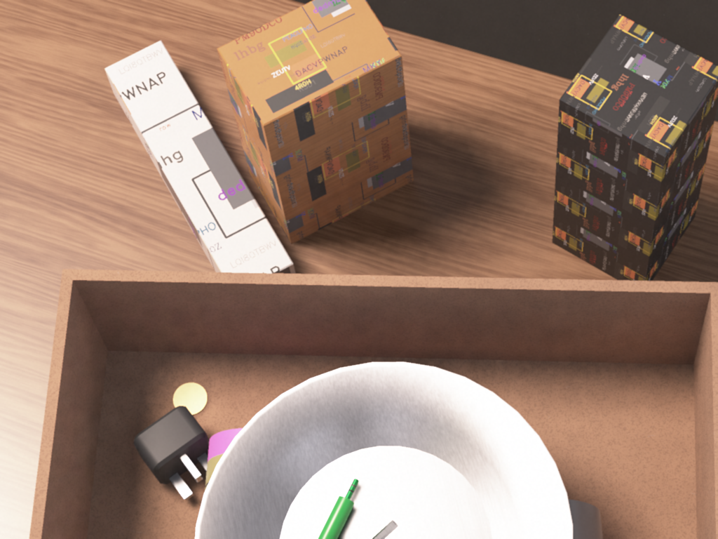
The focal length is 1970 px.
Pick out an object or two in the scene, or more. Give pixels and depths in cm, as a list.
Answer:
- plug (174, 448): 123.6 cm
- box (632, 151): 113.9 cm

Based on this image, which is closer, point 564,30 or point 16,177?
point 16,177

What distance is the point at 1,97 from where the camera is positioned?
1.397m

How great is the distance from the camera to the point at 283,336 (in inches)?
49.94

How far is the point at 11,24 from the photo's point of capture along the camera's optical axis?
1.421 metres

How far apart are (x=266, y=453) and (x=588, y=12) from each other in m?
0.611

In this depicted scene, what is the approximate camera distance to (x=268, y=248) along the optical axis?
4.244 feet

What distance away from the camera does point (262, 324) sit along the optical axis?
4.107 ft

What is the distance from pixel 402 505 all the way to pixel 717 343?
20.9cm

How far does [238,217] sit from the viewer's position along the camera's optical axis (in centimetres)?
130.4

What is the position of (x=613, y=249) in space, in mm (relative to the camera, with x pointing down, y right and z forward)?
(-13, 164, 1270)

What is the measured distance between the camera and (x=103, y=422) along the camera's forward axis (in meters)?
1.288

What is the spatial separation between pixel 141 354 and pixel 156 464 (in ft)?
0.324

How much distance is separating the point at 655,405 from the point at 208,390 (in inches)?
11.47

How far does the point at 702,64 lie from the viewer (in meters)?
1.143

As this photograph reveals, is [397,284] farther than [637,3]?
No

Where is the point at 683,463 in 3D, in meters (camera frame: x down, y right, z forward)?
(0.123, 0.207, 1.249)

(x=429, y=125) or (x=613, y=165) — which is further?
(x=429, y=125)
